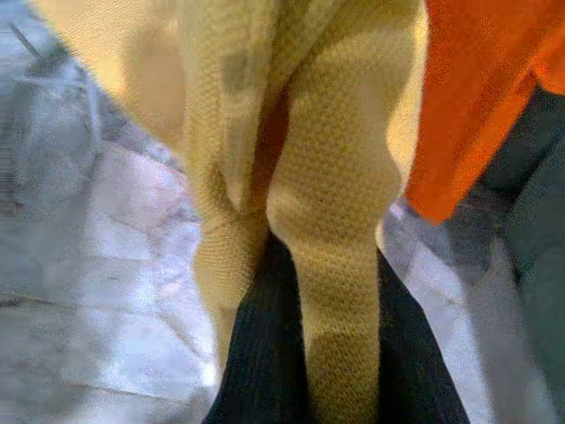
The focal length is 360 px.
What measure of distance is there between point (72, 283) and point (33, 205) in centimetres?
25.7

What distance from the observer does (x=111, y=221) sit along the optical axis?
88.3 centimetres

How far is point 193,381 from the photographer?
692 millimetres

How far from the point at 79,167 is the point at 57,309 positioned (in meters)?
0.39

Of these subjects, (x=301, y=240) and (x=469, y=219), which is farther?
(x=469, y=219)

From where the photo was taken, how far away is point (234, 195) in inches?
2.85

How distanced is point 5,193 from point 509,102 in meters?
1.16

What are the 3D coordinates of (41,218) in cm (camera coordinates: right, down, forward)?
(-60.1, 2.5, 88.6)

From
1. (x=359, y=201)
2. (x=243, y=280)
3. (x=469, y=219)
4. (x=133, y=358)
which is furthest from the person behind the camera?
(x=469, y=219)

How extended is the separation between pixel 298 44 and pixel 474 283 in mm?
902

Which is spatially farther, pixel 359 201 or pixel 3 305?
pixel 3 305

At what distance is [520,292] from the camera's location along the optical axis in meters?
0.78

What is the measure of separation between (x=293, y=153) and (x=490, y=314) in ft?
2.94

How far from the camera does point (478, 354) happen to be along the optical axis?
74.5 cm

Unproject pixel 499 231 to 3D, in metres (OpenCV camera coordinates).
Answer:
(0.542, 0.058, 0.884)

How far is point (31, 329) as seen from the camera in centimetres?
77.2

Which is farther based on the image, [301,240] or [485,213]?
[485,213]

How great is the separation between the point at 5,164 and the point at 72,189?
0.733ft

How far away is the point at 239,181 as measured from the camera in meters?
0.07

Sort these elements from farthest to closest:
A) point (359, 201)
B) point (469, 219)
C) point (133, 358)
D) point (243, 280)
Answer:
point (469, 219) > point (133, 358) > point (243, 280) > point (359, 201)

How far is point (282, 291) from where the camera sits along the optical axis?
0.07 meters

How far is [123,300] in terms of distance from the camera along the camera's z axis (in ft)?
2.58

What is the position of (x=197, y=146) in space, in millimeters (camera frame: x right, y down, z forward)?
(-17, -12, 70)
